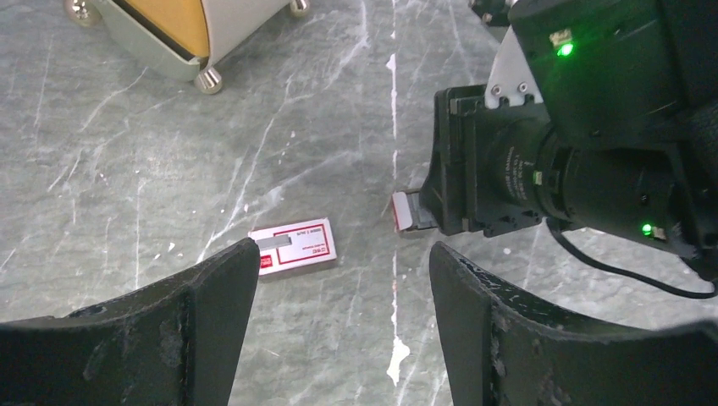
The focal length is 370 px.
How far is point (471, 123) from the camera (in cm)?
22.3
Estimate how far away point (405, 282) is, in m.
0.33
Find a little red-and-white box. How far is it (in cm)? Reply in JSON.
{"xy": [310, 249], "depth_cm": 30.8}
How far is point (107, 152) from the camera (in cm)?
30.8
